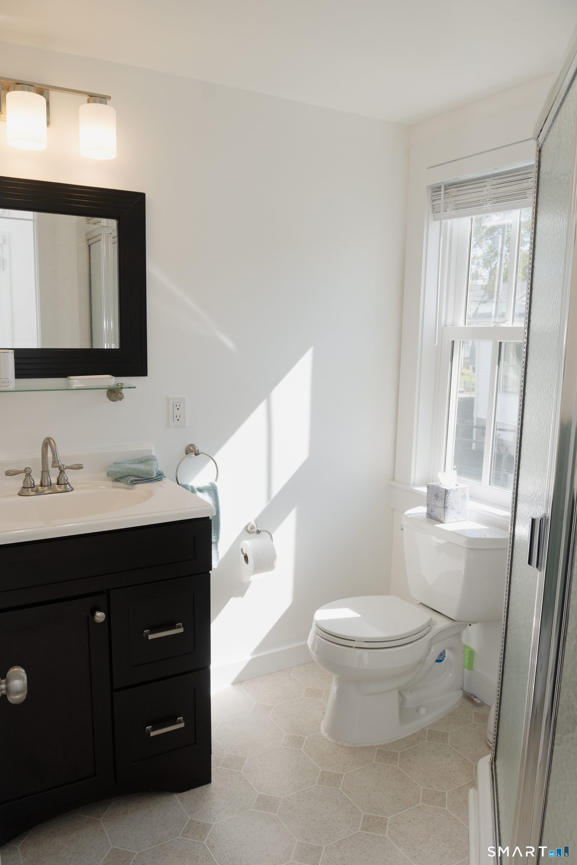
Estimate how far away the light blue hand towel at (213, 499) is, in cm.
244.6
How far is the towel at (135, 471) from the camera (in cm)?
226.7
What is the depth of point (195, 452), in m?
2.391
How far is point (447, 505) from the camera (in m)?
2.452
